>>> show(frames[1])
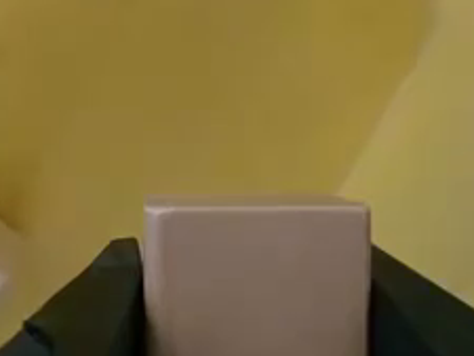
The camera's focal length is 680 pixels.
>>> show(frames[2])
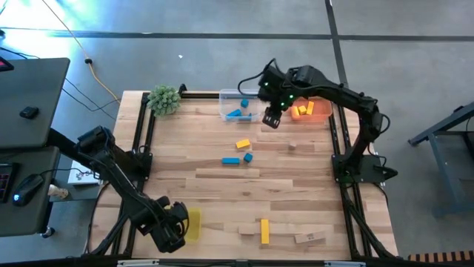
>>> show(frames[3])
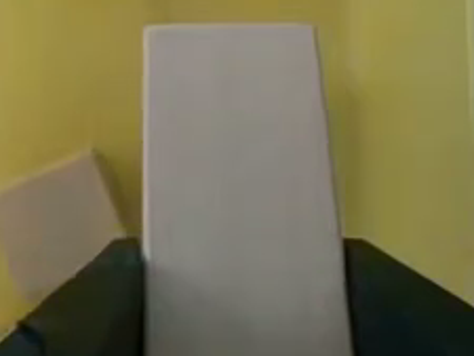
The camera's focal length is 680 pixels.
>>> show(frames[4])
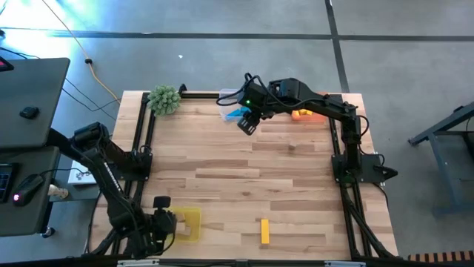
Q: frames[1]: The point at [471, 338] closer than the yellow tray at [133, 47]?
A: yes
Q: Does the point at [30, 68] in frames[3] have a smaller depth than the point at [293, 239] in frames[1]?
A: no
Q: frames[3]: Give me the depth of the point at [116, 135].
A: 197mm
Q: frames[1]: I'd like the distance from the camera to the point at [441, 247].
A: 201mm
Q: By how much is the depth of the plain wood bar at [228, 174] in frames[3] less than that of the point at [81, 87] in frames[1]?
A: 62mm
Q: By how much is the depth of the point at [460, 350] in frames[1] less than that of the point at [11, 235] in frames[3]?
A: 91mm
